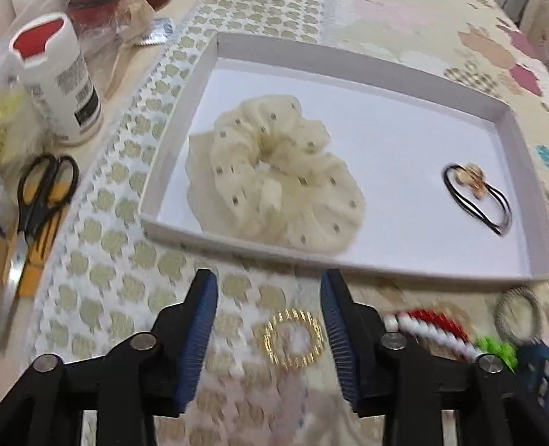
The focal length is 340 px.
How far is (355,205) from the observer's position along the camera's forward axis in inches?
8.81

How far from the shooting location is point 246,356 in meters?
0.199

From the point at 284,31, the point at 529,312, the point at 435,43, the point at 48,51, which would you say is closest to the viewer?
the point at 48,51

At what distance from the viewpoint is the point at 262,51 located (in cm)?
30.0

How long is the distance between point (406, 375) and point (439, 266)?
0.200 meters

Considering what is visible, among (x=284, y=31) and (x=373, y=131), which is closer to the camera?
(x=373, y=131)

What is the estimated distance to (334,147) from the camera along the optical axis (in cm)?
27.3

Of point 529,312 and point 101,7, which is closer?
point 529,312

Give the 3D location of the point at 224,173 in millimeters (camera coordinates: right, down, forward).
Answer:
(-32, -31, 209)

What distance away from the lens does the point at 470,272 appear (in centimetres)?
23.8

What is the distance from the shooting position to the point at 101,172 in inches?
9.43

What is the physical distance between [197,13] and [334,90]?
20.8 centimetres

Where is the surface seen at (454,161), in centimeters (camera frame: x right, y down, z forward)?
(17.4, -5.6, 28.5)

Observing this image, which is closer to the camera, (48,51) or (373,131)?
(48,51)

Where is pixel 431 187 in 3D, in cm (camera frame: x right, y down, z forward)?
(13.8, -2.9, 26.8)

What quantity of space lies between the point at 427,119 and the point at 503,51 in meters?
0.325

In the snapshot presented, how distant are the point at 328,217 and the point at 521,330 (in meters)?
0.205

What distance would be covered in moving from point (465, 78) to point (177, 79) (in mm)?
358

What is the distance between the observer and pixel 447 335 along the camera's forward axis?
0.665ft

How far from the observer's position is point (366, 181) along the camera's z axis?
26.2cm

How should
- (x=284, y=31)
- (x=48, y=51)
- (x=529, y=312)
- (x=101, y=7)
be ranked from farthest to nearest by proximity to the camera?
(x=284, y=31), (x=101, y=7), (x=529, y=312), (x=48, y=51)

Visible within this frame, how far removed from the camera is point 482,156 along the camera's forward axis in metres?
0.295

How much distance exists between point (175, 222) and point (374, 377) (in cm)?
19.0
